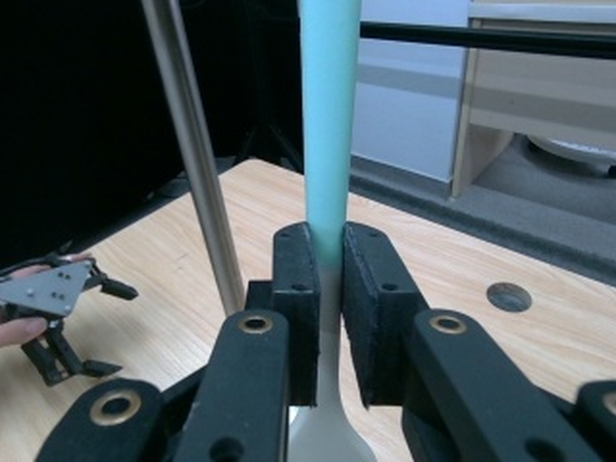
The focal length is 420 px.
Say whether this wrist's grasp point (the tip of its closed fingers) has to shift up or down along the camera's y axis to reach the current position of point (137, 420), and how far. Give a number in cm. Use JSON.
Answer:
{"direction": "down", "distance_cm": 1.8}

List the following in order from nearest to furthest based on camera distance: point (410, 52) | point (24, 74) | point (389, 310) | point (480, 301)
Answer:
point (389, 310), point (480, 301), point (24, 74), point (410, 52)

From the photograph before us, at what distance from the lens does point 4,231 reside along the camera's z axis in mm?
1399

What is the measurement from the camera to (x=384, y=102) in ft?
5.504

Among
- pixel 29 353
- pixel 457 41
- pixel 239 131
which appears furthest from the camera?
pixel 239 131

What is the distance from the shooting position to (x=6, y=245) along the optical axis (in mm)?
1421

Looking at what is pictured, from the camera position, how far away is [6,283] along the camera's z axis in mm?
360

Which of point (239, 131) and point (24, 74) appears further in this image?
point (239, 131)

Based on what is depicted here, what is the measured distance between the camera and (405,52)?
4.982 feet

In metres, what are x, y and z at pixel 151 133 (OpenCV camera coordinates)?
(-0.660, -0.409, 1.731)

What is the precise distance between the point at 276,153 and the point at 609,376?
57.80 inches

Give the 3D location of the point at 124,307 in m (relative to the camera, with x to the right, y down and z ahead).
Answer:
(-0.248, 0.103, 0.553)

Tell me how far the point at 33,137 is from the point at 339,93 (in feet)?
5.334

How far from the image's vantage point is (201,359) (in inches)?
18.77

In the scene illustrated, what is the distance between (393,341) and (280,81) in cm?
174.0

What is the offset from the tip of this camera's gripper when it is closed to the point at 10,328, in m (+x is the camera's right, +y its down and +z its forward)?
(-0.289, 0.087, 0.274)

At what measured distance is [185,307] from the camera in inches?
21.41

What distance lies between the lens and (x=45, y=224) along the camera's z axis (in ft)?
4.932

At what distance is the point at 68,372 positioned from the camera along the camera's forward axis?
41.9 cm

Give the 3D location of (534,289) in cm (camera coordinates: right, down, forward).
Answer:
(27.5, 7.2, 51.9)

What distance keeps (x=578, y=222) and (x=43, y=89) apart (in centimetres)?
191.4

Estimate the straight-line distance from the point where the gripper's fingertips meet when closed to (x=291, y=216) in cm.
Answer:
57.7

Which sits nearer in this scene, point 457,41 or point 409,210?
point 457,41

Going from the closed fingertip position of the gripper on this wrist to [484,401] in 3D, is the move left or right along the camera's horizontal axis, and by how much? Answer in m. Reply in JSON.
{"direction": "right", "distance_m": 0.018}

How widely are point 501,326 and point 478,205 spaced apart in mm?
1292

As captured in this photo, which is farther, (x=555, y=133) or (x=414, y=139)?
(x=414, y=139)

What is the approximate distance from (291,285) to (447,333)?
1.10 inches
